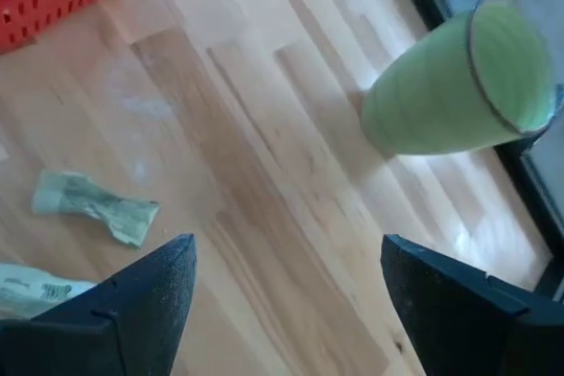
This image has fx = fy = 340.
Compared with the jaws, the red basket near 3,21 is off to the left.
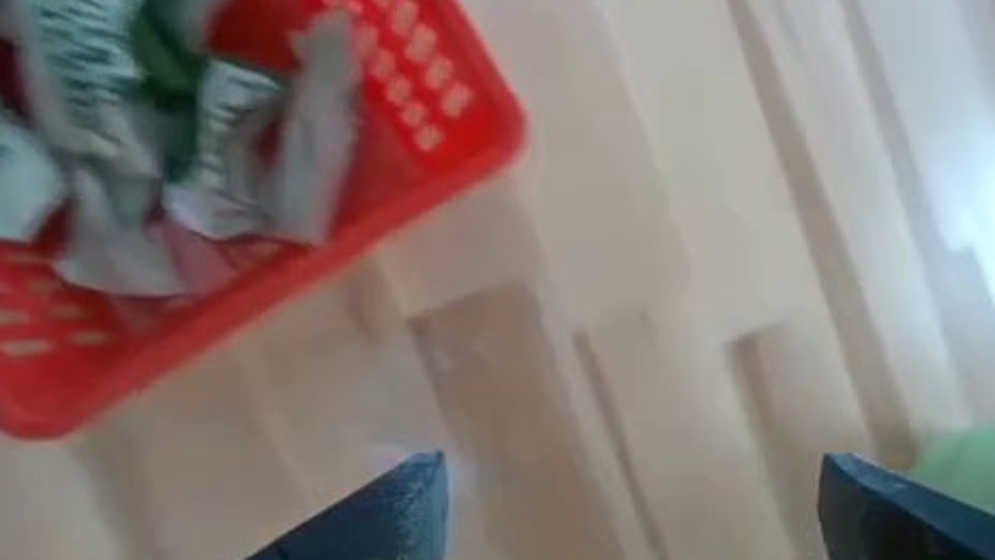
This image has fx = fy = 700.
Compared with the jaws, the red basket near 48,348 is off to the left.
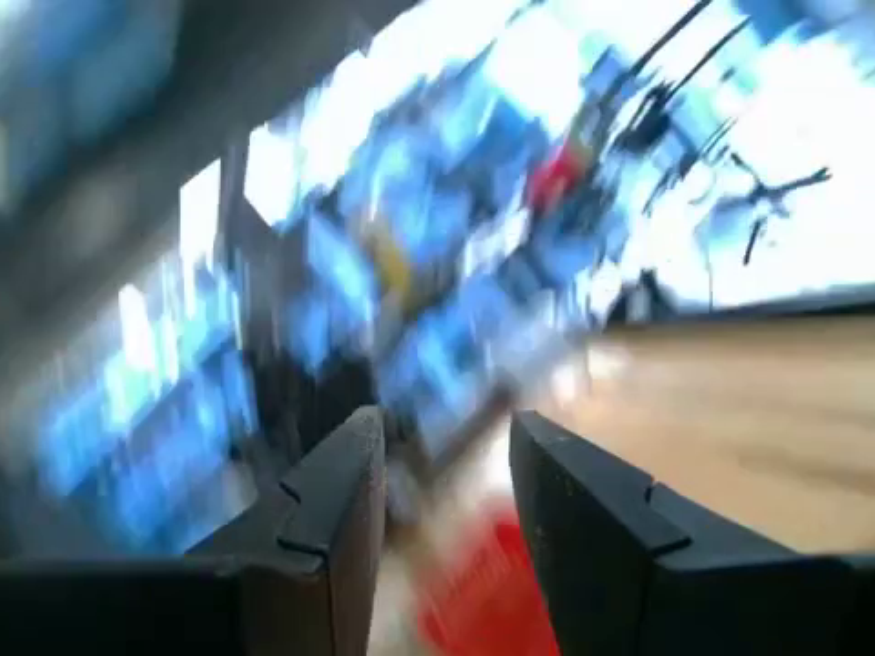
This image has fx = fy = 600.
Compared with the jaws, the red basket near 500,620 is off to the right.
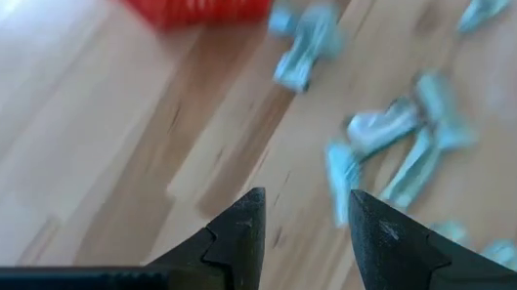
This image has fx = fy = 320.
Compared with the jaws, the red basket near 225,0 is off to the left.
